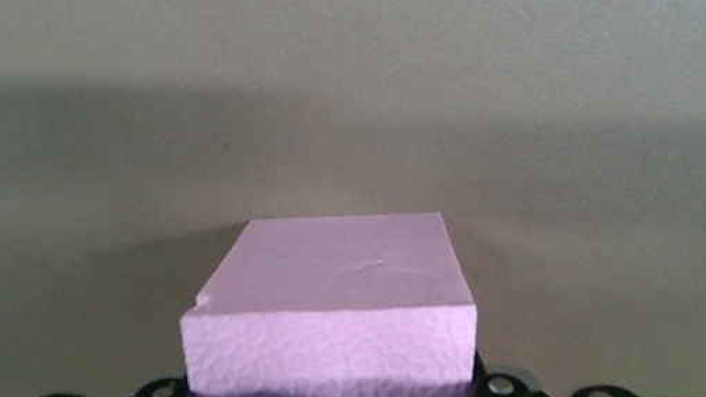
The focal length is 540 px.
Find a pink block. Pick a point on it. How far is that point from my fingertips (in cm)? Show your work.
Where the fingertips would meet: at (345, 332), depth: about 16.4 cm
Pink block: at (332, 325), depth: about 10.8 cm
Ahead = object depth - fingertip depth = 10.8 - 16.4 = -5.6 cm
Right of the fingertips: about 0.1 cm
Down from the fingertips: about -2.2 cm
Straight-line distance = sqrt(ahead^2 + right^2 + down^2) = sqrt((-5.6)^2 + 0.1^2 + (-2.2)^2) = 6.0 cm
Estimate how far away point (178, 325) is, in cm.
18.0
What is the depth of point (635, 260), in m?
0.18
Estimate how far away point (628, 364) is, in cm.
18.4
